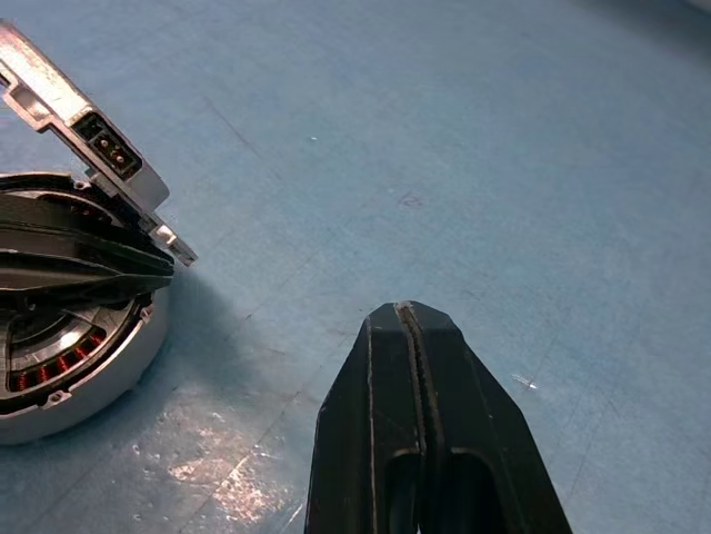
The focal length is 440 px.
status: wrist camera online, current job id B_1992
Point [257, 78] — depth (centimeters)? 27 cm
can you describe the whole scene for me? the view looks down on a worn blue surface that's mostly empty. at the left edge there's an open round metal housing with copper coils inside, a black pointed piece over it and a silvery metal part with a connector tilted above. a black ridged gripper finger comes up from the bottom of the frame.
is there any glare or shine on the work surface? yes, a shiny patch at lower left
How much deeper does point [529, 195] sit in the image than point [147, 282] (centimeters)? 11 cm
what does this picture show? a round metal motor-like part with copper windings sits at the left edge of a scuffed blue surface, with a black gripper finger poking up from the bottom.
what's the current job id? the current job id is B_1992.
